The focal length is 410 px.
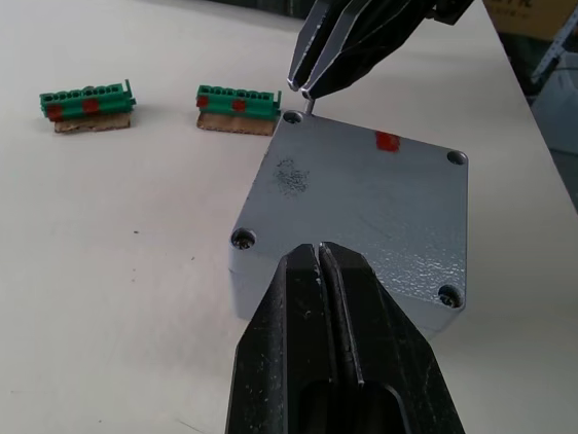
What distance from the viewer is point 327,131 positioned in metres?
0.158

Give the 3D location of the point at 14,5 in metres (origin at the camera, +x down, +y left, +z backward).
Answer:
(-0.154, 0.200, -0.289)

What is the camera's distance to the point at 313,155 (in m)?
0.151

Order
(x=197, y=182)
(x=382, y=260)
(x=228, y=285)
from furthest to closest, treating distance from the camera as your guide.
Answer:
(x=197, y=182)
(x=228, y=285)
(x=382, y=260)

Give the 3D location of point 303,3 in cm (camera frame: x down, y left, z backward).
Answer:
(-15.5, -1.1, -29.6)

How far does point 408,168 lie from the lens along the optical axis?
0.152 meters

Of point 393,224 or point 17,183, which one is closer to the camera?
point 393,224

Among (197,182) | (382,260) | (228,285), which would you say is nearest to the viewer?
(382,260)

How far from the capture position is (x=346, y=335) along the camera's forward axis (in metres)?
0.065

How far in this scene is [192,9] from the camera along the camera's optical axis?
1.014 ft

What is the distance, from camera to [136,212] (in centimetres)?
19.5

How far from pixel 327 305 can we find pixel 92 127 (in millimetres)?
202

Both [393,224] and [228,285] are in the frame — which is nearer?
[393,224]

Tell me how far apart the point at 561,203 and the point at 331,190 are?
0.540 feet

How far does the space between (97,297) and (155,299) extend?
0.97 inches

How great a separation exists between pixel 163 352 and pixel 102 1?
277 millimetres

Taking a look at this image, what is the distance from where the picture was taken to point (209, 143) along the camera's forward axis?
22.9 cm

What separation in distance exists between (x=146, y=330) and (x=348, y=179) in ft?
0.328

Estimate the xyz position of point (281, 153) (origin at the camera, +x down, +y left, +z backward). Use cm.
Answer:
(-2.3, 0.3, -15.0)

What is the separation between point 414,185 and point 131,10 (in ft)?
0.870

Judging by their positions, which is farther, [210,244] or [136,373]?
[210,244]

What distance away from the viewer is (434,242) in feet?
0.442

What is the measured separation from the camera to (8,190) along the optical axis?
0.640ft
